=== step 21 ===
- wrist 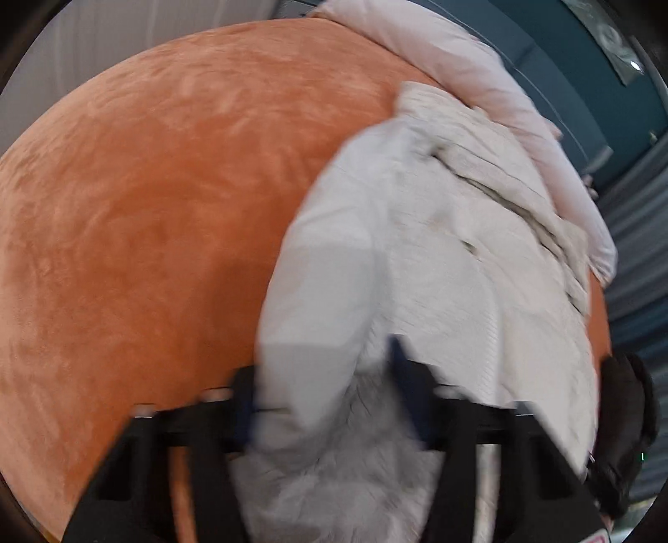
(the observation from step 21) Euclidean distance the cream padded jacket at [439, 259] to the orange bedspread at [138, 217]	0.196 meters.
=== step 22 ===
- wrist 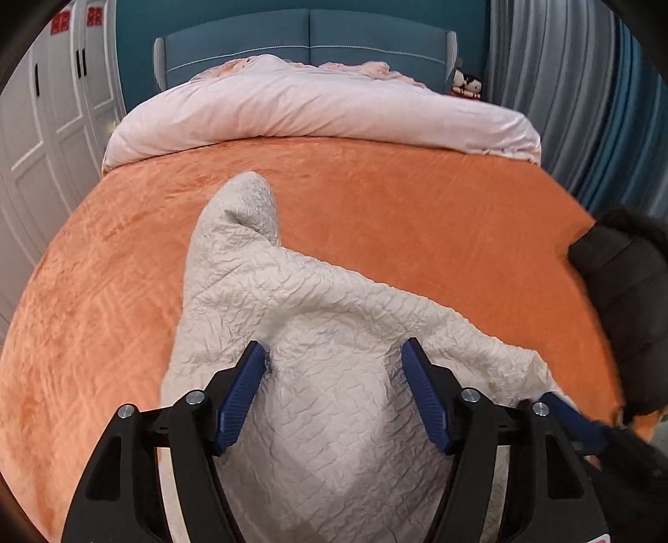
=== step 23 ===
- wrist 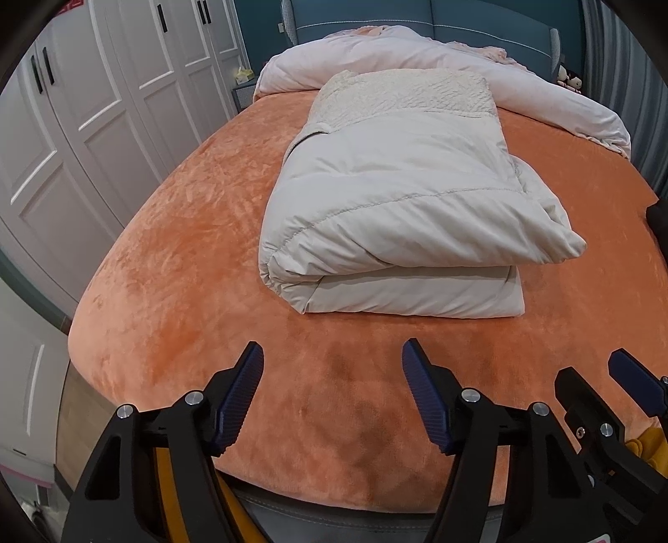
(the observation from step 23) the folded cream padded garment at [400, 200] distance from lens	0.156 meters.
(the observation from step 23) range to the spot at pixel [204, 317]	0.272 meters.
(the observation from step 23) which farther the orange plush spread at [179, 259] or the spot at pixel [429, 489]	The orange plush spread at [179, 259].
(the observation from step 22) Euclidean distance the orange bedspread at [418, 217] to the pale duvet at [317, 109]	0.465 meters.
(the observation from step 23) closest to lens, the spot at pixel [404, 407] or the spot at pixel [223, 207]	The spot at pixel [404, 407].
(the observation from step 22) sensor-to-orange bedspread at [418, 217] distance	0.438 meters.
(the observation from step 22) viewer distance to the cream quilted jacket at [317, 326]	0.118 meters.
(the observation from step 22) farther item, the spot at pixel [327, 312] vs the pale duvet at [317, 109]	The pale duvet at [317, 109].
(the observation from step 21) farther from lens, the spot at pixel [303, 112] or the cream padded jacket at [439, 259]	The spot at pixel [303, 112].
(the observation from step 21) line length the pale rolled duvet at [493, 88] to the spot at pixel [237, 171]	0.849 meters.
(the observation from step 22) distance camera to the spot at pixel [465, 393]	0.071 meters.
